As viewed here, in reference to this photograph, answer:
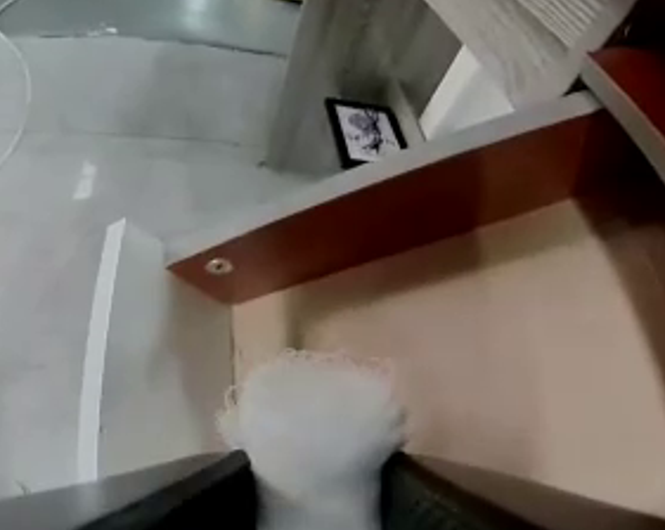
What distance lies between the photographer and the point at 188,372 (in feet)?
0.51

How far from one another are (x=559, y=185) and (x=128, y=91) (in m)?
0.94

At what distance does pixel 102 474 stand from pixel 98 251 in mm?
741

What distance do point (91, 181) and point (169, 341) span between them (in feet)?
2.77

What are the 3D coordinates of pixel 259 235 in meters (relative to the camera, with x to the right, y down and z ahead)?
(-0.032, -0.013, 0.152)

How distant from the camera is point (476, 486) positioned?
68mm

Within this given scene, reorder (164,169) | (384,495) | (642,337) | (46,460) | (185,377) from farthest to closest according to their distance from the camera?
(164,169) > (46,460) > (185,377) > (642,337) > (384,495)

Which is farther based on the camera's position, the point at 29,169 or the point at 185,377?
the point at 29,169

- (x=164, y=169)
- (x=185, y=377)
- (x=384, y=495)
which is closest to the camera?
(x=384, y=495)

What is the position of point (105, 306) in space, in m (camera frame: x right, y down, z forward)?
(-0.088, 0.016, 0.123)

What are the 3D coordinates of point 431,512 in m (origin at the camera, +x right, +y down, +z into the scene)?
(0.022, 0.054, 0.067)

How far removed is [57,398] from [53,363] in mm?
69

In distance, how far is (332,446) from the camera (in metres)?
0.09

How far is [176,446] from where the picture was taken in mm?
133

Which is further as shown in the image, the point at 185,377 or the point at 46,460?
the point at 46,460

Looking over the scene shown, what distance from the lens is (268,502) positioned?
3.50 inches

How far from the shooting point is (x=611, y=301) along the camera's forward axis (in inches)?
4.94

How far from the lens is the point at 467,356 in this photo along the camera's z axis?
14.6 cm

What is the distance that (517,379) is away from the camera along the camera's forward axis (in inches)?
5.24

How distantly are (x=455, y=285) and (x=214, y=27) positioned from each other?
36.29 inches

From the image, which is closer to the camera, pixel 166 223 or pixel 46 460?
pixel 46 460

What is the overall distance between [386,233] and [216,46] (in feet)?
2.60

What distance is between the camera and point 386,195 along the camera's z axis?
0.14 metres
